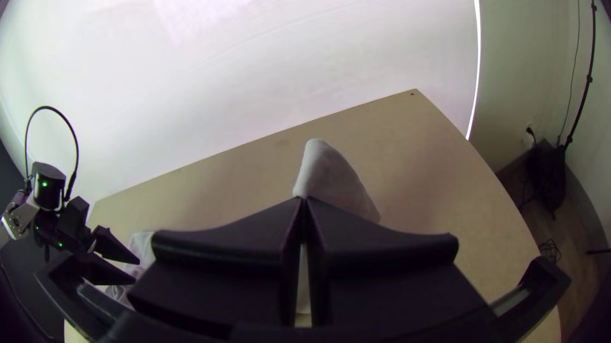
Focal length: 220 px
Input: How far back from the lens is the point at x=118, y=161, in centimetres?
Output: The camera is 50.0 centimetres from the point at x=118, y=161.
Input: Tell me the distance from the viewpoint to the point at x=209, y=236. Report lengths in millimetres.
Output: Somewhere near 44 millimetres.
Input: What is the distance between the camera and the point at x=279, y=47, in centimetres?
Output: 39.7 centimetres or so.
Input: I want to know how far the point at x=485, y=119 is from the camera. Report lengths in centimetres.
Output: 58.6 centimetres from the camera.
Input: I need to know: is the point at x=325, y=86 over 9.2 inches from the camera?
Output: yes
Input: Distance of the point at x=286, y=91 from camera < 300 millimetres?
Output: no
